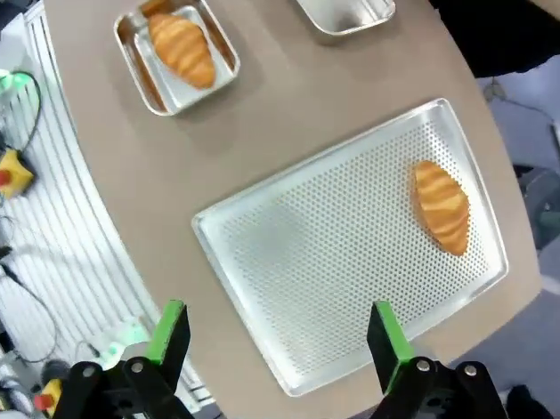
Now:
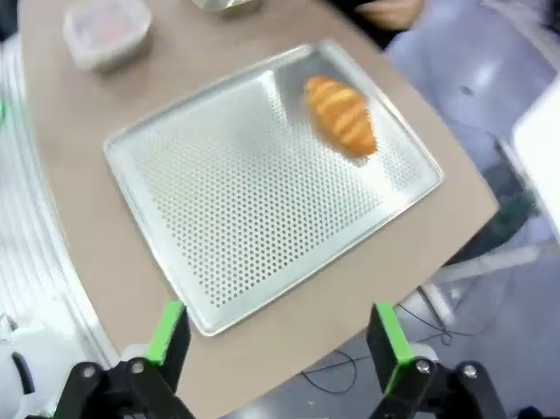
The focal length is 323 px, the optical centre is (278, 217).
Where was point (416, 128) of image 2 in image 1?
[501, 215]
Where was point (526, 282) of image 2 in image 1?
[546, 270]
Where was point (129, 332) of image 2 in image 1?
[228, 387]
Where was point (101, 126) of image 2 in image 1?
[183, 192]
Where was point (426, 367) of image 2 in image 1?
on the gripper
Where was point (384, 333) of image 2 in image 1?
on the gripper
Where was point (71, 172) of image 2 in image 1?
[155, 243]
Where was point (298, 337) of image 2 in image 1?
[361, 392]
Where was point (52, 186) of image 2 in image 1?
[134, 256]
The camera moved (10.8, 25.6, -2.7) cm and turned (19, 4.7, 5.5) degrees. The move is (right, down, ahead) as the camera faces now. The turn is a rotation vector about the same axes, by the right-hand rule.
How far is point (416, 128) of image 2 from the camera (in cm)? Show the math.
In image 1: (501, 215)
Lens distortion: too large to triangulate
Depth ≈ 47.7 cm
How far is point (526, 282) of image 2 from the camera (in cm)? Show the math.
In image 1: (546, 270)
Lens distortion: too large to triangulate
Depth ≈ 137.1 cm
